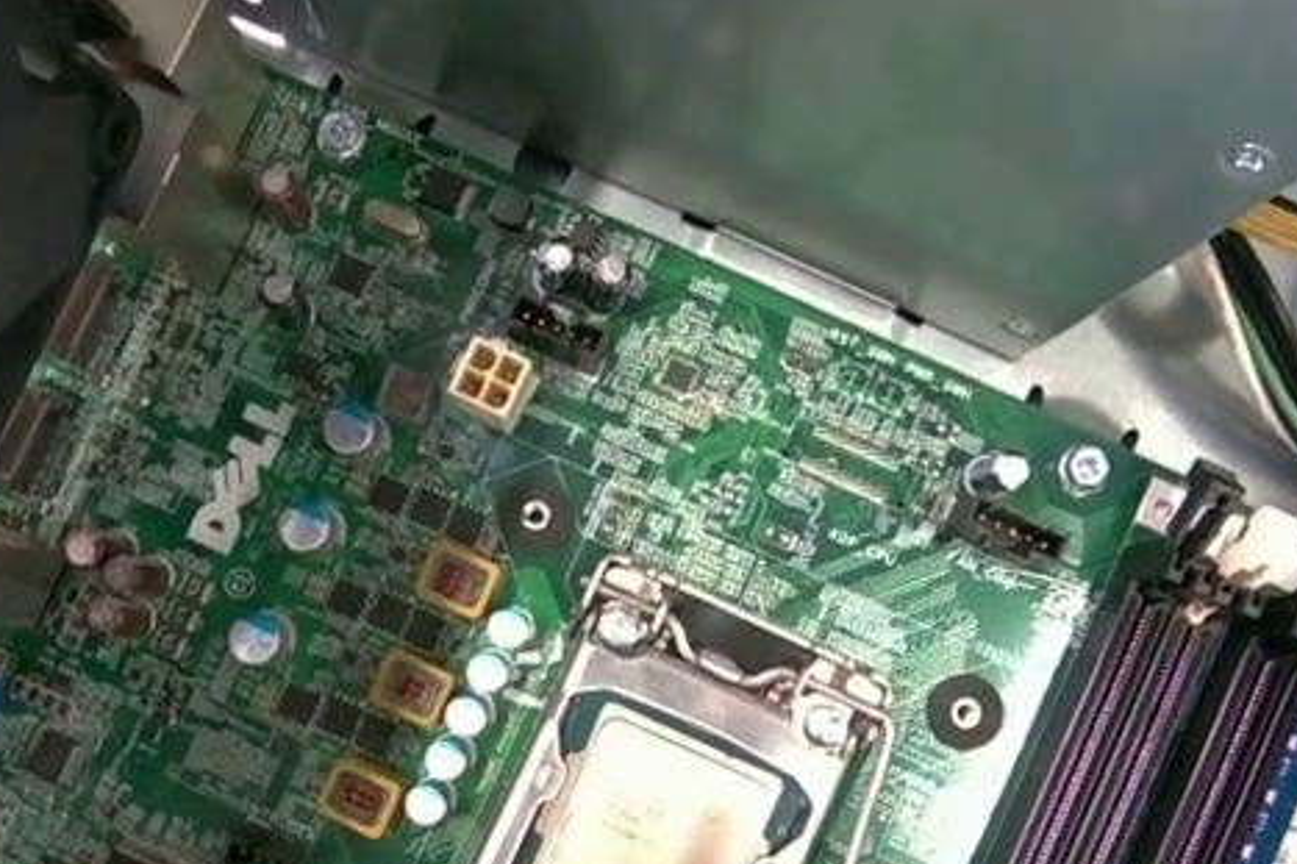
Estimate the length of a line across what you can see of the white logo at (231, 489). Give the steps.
True span ≈ 2.4 cm
Edges: (205, 545), (269, 412)
Span in pixels = √((269 - 205)² + (545 - 412)²) = 148 px
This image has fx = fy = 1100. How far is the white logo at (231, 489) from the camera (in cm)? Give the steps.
Depth = focal length · true span / span in pixels = 1100 · 2.4 / 148 = 17.8 cm
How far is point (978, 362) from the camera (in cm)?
18.8
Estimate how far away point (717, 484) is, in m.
0.18
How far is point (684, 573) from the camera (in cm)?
17.8
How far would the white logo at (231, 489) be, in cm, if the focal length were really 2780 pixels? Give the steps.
Depth = focal length · true span / span in pixels = 2780 · 2.4 / 148 = 45.1 cm
